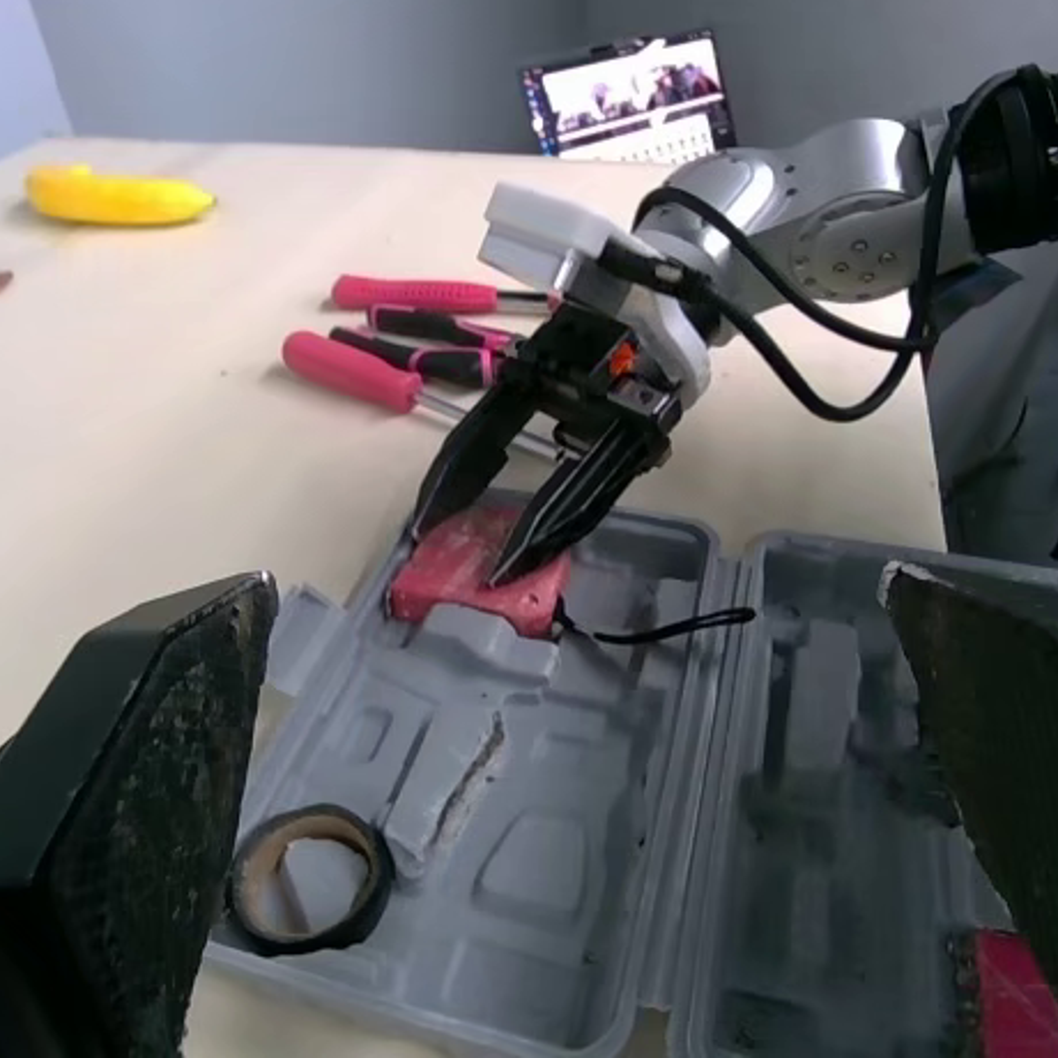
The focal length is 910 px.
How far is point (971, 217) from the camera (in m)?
0.310
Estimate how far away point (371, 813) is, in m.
0.257
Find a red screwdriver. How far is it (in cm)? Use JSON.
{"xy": [336, 366], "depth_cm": 46.5}
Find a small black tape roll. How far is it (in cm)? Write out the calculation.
Position in the image: (320, 822)
Endpoints: (301, 809), (319, 948)
Size in the image = √((319 − 301)² + (948 − 809)²) = 140 px
Actual size ≈ 3.9 cm
Distance from the camera = focal length × actual size / size in the image = 910 × 3.9 / 140 = 25.4 cm
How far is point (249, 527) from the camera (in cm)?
37.9
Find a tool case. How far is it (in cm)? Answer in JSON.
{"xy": [698, 826], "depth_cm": 24.2}
